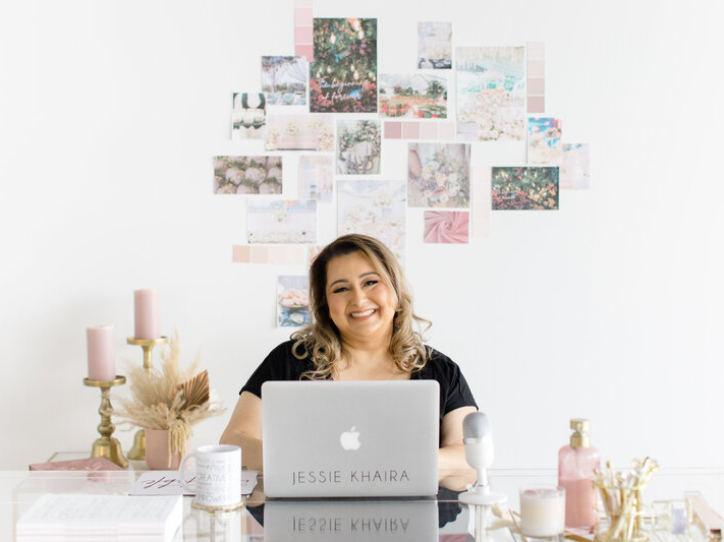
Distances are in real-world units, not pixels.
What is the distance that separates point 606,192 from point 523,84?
1.52 ft

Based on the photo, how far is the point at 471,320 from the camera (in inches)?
113

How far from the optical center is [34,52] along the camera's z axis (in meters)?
2.79

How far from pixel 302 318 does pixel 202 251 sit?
1.36ft

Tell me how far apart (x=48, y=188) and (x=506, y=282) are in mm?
1590

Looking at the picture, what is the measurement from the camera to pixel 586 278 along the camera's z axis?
2876mm

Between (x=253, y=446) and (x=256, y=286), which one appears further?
(x=256, y=286)

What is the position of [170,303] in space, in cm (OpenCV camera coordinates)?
(-65, 11, 283)

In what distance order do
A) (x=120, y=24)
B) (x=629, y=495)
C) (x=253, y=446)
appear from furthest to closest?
(x=120, y=24)
(x=253, y=446)
(x=629, y=495)

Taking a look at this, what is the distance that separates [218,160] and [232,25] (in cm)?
45

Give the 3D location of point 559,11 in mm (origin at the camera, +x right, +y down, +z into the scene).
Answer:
(670, -880, 2834)

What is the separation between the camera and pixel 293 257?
285 cm

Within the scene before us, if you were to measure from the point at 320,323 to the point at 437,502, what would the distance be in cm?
99

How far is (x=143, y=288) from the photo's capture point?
111 inches

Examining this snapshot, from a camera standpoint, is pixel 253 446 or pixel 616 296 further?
pixel 616 296

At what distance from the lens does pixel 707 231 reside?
114 inches

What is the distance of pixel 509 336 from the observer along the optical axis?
288cm

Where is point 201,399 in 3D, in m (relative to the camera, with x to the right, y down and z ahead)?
(-0.49, 0.39, 2.55)

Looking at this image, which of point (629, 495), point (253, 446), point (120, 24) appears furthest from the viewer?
point (120, 24)

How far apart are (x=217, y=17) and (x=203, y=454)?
1774mm

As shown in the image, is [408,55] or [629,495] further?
[408,55]

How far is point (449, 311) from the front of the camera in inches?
113

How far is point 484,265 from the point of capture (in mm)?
2864
